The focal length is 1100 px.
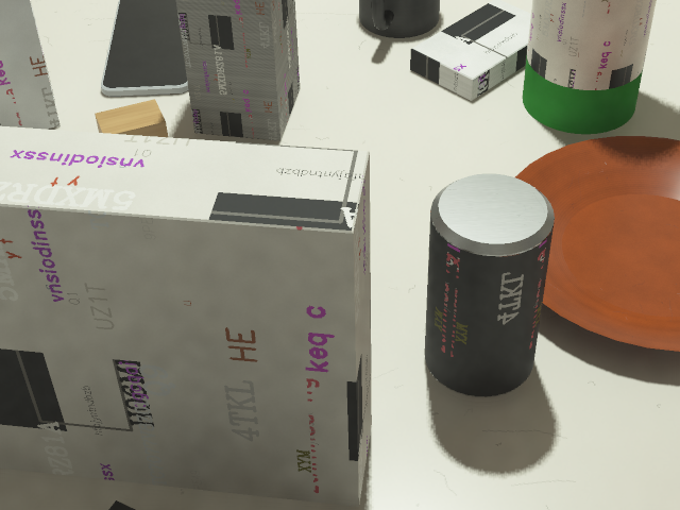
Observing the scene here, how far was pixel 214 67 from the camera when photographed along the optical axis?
2.625 feet

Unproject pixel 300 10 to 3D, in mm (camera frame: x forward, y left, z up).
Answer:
(978, 36, 218)

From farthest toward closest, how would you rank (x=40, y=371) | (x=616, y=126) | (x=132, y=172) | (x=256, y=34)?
(x=616, y=126), (x=256, y=34), (x=40, y=371), (x=132, y=172)

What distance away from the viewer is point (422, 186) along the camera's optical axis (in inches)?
31.20

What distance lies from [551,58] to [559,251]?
0.159 meters

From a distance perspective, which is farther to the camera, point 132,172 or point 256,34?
point 256,34

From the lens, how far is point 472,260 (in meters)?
0.571

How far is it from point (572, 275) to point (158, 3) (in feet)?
1.545

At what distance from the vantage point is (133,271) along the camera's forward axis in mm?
493

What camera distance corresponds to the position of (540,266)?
58.6cm

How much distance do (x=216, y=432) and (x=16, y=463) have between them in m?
0.128

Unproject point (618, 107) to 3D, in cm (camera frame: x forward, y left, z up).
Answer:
(82.3, -20.9, 11.0)

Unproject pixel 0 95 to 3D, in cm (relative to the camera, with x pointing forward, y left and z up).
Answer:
(82.3, 25.5, 12.0)

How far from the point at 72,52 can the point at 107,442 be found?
455 mm

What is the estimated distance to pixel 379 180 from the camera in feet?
2.622

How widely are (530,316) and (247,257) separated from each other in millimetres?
200

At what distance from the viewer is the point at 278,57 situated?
2.621 ft

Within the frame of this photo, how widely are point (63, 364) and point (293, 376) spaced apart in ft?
0.385

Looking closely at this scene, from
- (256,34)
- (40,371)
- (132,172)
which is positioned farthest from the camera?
(256,34)

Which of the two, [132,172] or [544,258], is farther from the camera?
[544,258]

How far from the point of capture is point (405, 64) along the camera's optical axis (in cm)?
91.0

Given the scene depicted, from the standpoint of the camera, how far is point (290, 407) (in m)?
0.543
